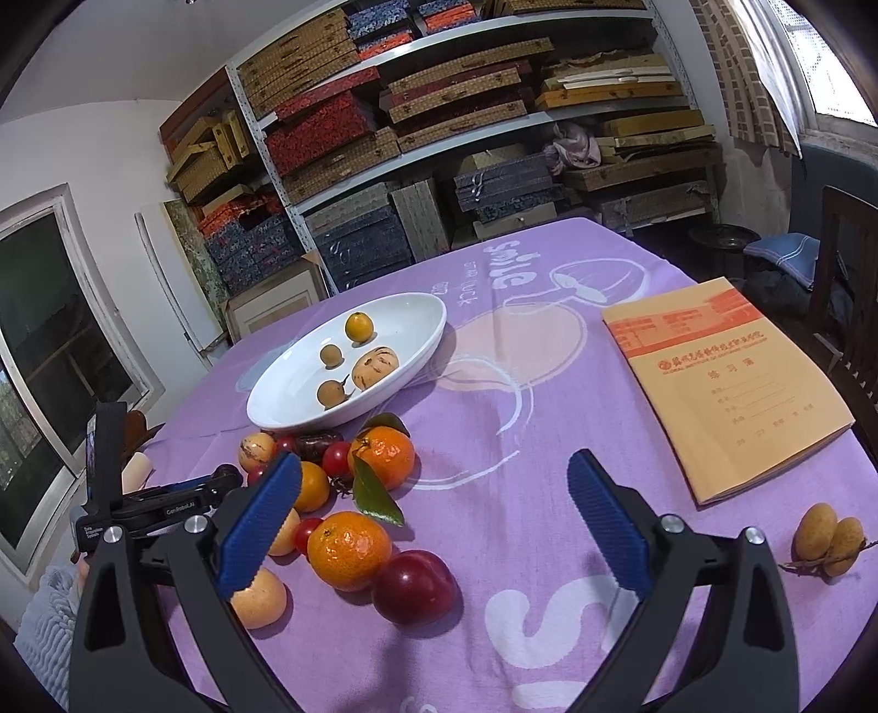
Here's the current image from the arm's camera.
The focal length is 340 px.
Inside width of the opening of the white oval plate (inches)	9.6
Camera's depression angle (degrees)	29
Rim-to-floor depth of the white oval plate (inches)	1.2
